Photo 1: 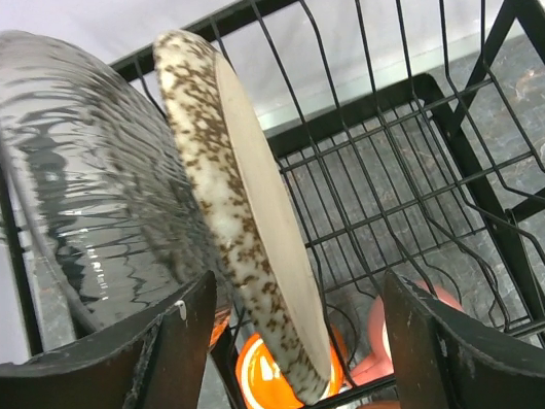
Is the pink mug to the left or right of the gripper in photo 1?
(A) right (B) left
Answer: (A) right
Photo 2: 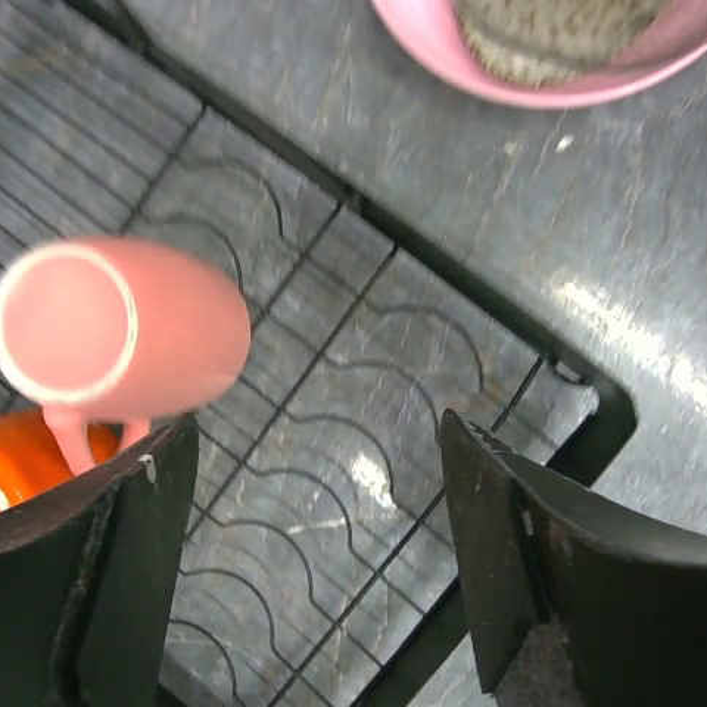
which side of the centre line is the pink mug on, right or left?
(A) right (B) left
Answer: (B) left
